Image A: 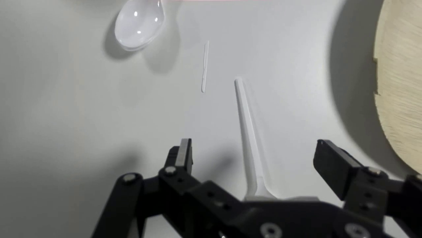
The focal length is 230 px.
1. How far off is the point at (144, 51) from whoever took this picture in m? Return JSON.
{"value_m": 0.216}
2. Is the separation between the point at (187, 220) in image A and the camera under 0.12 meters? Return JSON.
{"value": true}
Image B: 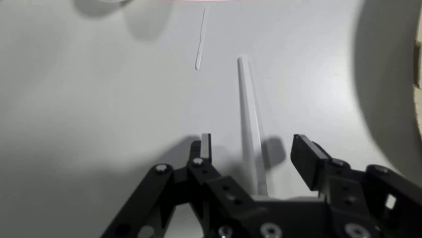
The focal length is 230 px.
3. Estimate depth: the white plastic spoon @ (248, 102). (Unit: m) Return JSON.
{"value_m": 0.173}
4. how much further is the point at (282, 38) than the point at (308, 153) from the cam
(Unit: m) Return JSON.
{"value_m": 0.038}
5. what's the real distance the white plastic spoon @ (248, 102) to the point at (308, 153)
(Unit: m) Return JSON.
{"value_m": 0.057}
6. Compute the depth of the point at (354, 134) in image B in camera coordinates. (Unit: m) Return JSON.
{"value_m": 0.177}
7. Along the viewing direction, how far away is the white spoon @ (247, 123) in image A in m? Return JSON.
{"value_m": 0.218}
